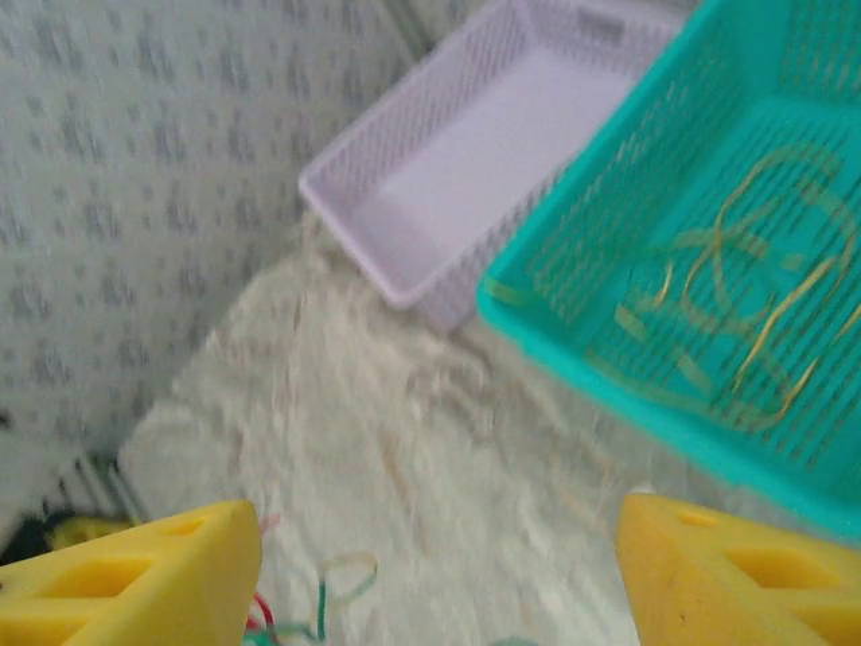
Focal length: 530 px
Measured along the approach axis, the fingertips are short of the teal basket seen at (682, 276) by 31.9 centimetres.
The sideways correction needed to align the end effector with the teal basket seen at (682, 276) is 19.8 centimetres to the right.
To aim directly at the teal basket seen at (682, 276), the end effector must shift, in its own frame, down.
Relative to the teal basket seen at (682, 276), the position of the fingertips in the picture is lower.
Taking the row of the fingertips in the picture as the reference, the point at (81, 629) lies below it.
